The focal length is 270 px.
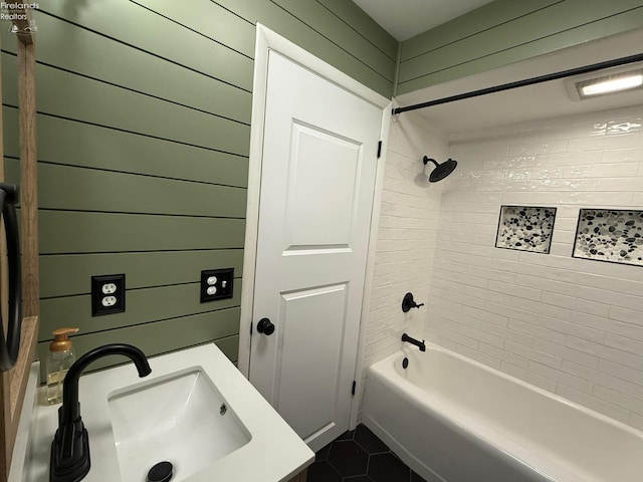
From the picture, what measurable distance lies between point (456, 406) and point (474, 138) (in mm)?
1991

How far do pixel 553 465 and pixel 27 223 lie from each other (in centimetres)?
204

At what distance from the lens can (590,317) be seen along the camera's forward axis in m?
1.59

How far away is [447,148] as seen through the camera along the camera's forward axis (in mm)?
2201

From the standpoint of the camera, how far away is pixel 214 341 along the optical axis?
1124 mm

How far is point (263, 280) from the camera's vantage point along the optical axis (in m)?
1.22

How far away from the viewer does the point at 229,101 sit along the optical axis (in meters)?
1.03

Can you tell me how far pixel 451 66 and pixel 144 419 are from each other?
1.98 meters

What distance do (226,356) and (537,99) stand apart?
2.04 metres

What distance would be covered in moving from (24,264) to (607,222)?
8.44 ft

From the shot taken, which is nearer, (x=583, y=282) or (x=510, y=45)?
(x=510, y=45)

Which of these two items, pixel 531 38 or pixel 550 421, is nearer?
pixel 531 38

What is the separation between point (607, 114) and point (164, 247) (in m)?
2.36

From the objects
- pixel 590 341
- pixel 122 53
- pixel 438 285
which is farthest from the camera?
pixel 438 285

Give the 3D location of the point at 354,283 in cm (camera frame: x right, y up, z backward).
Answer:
(20, -26, -164)

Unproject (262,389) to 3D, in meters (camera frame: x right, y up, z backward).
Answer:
(-0.28, -0.70, -1.30)

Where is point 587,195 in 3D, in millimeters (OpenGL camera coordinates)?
(1557, 268, -1609)

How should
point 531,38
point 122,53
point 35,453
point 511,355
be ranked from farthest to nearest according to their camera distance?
1. point 511,355
2. point 531,38
3. point 122,53
4. point 35,453

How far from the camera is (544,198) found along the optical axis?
5.76 feet

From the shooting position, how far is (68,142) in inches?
30.3

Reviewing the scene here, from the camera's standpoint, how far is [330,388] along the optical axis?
164cm

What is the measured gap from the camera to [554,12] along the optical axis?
1.12 metres

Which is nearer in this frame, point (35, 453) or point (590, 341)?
point (35, 453)
